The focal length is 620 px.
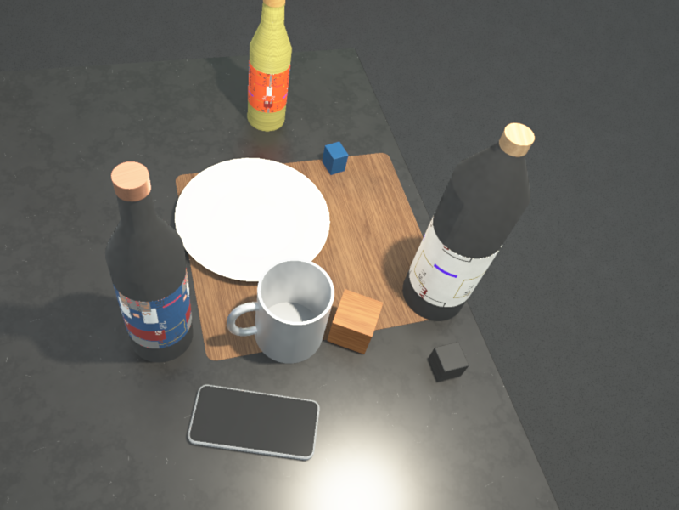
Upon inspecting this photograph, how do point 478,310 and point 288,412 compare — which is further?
point 478,310

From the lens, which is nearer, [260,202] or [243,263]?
[243,263]

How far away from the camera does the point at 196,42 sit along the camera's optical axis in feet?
6.685

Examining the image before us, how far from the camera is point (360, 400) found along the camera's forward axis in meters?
0.758

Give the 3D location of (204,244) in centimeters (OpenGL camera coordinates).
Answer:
(-18.4, 1.4, -83.6)

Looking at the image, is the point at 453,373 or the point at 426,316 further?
the point at 426,316

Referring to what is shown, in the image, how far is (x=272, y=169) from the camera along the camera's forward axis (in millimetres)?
923

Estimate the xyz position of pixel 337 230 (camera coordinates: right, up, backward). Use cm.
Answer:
(-0.3, 3.5, -89.5)

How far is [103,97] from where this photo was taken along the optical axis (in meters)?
0.973

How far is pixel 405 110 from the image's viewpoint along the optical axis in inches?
78.94

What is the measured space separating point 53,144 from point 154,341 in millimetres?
394

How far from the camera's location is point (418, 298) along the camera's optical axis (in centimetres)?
81.3

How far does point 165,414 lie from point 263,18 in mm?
530

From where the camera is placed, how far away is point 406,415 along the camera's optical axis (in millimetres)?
756

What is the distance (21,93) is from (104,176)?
0.701 feet

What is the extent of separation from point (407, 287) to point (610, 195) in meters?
1.352

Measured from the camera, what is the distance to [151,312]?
642mm
